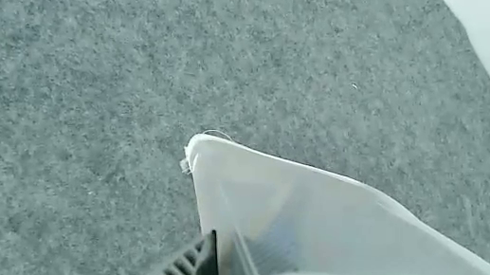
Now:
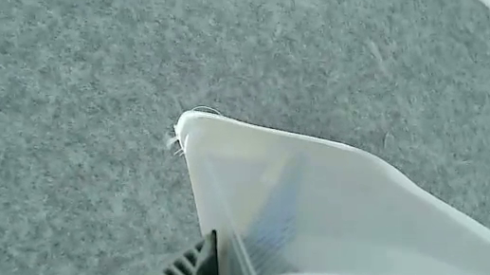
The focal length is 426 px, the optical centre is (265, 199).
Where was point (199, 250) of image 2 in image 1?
on the gripper
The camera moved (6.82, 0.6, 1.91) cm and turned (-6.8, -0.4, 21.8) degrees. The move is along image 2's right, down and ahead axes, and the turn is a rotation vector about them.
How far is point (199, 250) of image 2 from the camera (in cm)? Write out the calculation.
Match in image 1: it moves with the camera, so can't triangulate
Depth by eye ≈ 13.4 cm
